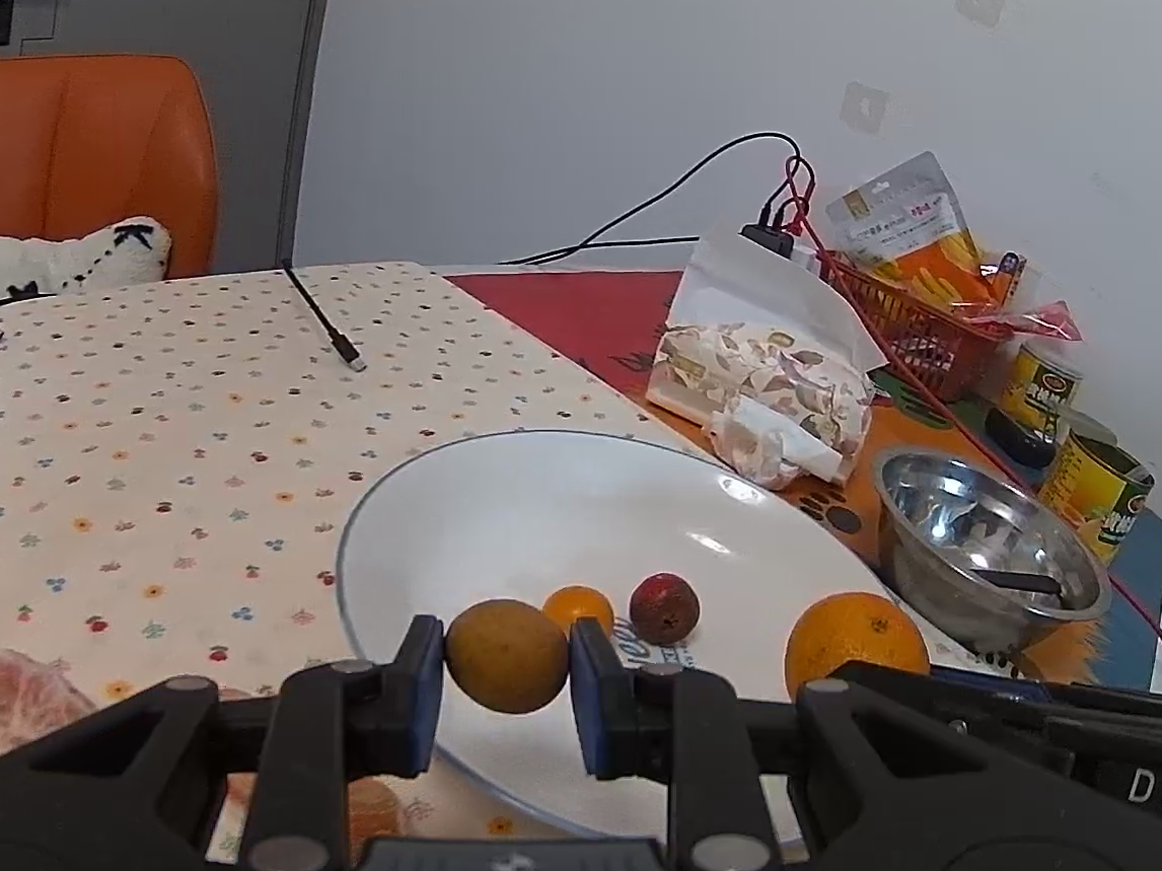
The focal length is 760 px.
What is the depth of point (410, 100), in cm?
138.8
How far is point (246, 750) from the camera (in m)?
0.092
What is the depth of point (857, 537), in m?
0.386
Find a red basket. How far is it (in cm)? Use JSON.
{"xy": [949, 353], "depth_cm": 63.3}
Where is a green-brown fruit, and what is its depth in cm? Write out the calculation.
Location: (504, 646)
Edge pixels: (506, 599), (506, 712)
Size in pixels = 712 - 599 = 113 px
Actual size ≈ 2.2 cm
Distance from the camera = focal length * actual size / size in pixels = 760 * 2.2 / 113 = 14.8 cm
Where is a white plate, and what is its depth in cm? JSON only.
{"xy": [531, 513], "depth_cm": 31.1}
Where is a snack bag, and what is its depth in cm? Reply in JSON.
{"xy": [903, 229], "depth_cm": 70.3}
